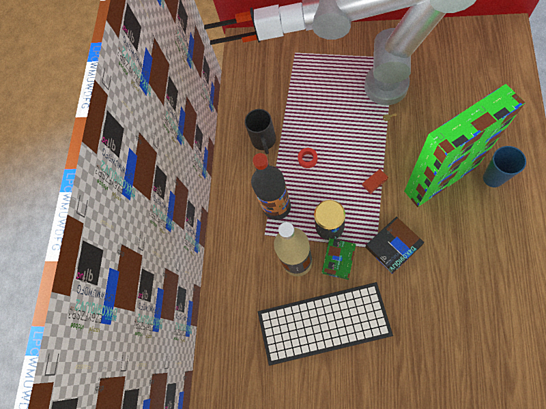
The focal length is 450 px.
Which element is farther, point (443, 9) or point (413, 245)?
point (413, 245)

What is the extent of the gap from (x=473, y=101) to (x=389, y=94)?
0.758 feet

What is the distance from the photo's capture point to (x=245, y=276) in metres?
1.150

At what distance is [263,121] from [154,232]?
17.22 inches

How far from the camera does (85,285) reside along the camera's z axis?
2.454 feet

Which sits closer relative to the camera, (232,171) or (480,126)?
(480,126)

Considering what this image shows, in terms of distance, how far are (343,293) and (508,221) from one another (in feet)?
1.471

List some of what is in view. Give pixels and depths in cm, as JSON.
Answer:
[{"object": "box", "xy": [394, 245], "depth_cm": 109.7}, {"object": "bottle", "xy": [293, 249], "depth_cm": 92.9}, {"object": "cup", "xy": [505, 163], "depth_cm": 111.5}]

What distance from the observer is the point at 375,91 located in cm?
123.7

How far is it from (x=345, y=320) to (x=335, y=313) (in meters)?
0.027

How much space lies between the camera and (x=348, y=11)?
40.77 inches

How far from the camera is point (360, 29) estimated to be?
4.434 ft

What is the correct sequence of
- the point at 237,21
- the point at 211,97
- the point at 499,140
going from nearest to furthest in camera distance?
the point at 237,21, the point at 499,140, the point at 211,97

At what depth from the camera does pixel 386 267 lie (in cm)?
110.4

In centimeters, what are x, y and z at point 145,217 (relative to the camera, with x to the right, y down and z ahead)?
(-28.0, 2.9, 98.8)

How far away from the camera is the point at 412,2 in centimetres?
94.7

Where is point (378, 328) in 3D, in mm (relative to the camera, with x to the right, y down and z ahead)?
(248, 291, 1053)

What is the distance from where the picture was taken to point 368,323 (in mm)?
1059
